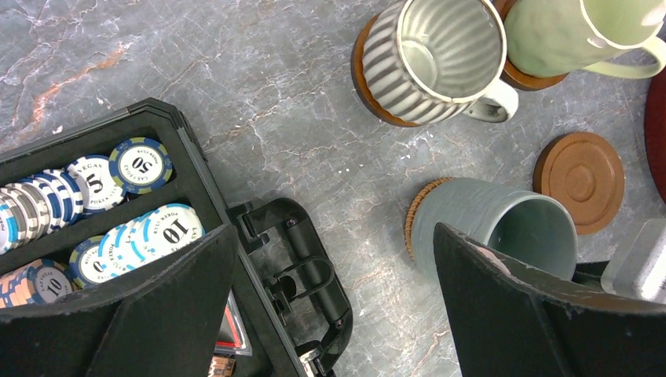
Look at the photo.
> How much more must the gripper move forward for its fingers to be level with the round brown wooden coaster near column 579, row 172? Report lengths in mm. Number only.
162
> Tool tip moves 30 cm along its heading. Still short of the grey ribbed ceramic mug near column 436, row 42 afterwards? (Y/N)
N
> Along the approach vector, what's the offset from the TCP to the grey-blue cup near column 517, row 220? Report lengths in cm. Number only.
8.3
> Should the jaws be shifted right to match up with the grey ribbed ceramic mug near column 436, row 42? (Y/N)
Y
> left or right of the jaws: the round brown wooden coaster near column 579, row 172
right
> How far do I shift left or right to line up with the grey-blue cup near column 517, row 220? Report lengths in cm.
right by 15.7
